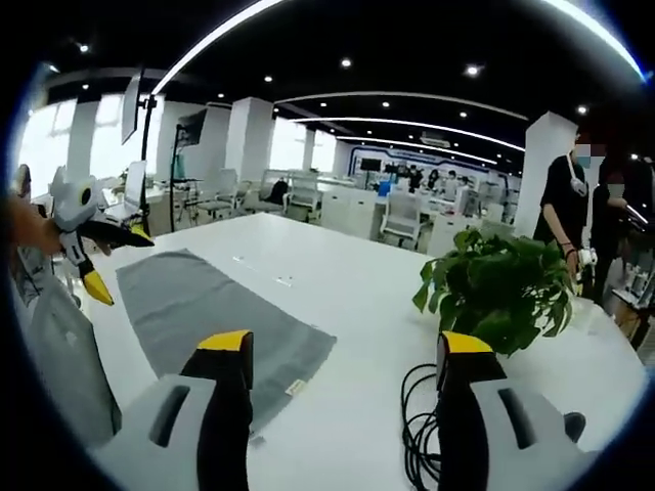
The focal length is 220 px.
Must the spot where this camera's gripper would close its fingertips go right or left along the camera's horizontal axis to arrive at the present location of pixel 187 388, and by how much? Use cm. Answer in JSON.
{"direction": "left", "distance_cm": 6.4}

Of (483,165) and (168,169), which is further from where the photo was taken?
(483,165)

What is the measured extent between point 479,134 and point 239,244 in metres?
5.56

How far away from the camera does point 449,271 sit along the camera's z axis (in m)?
0.42

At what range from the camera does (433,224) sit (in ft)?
8.40

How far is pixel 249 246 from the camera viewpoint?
866 mm

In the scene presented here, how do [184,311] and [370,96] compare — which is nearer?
[184,311]

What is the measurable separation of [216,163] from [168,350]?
534.6 centimetres

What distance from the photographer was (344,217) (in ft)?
9.87

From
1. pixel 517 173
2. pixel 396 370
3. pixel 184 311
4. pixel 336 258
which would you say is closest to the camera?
pixel 396 370

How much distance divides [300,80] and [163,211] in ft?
11.22

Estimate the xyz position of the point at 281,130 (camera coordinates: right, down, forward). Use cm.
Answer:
(-162.1, -312.3, 551.3)

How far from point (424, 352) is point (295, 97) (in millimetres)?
5299

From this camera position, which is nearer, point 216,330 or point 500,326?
point 500,326

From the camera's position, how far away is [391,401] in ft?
0.96

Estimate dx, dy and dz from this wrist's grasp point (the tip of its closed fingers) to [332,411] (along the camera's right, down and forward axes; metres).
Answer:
(-0.022, 0.223, 0.140)

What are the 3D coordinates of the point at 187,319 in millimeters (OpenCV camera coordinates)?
(-353, 189, 392)

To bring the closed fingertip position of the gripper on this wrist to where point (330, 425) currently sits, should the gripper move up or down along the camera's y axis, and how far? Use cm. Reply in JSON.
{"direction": "down", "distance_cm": 23.1}

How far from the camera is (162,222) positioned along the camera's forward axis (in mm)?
1890

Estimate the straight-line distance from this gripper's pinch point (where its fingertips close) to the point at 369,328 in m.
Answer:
0.40

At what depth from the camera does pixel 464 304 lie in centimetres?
34.1

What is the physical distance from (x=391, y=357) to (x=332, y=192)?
9.236 feet

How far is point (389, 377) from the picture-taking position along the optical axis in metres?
0.35

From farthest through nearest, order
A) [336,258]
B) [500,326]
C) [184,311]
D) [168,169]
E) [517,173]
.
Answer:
[517,173] → [168,169] → [336,258] → [184,311] → [500,326]

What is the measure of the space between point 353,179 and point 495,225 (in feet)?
14.92

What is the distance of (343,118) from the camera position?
540.8cm

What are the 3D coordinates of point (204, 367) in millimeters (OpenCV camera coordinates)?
(-53, 50, 62)
